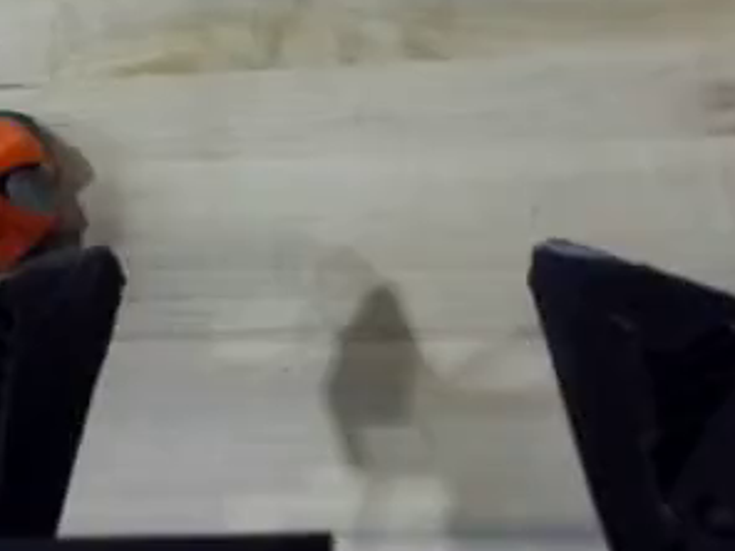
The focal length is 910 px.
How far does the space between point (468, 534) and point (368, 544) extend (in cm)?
4.4

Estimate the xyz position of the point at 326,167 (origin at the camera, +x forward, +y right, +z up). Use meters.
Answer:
(0.438, -0.020, 0.053)

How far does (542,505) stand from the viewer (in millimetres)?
410

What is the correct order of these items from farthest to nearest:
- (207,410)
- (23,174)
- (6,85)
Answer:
(6,85), (207,410), (23,174)

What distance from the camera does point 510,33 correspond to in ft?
1.428

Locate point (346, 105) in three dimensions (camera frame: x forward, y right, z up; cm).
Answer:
(44.1, -1.1, 8.4)

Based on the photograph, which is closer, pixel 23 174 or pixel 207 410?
pixel 23 174

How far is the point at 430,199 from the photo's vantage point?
0.430 metres

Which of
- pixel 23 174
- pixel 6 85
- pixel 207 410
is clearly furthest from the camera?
pixel 6 85

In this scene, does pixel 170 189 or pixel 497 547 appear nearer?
pixel 497 547

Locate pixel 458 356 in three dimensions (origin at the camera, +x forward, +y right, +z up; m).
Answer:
(0.421, 0.041, -0.036)

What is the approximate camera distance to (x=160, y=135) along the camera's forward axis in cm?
45.0

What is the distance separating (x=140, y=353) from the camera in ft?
1.440

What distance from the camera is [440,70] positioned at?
43.7cm

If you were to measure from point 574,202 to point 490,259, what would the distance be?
0.153 feet

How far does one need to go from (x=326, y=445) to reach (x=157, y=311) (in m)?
0.104

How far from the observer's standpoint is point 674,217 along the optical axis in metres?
0.417

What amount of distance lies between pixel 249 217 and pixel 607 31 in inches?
7.58

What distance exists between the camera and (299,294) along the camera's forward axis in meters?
0.433

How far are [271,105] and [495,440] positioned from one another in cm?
19.1

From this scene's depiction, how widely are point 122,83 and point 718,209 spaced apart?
0.964ft

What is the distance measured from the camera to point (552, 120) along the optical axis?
1.404ft
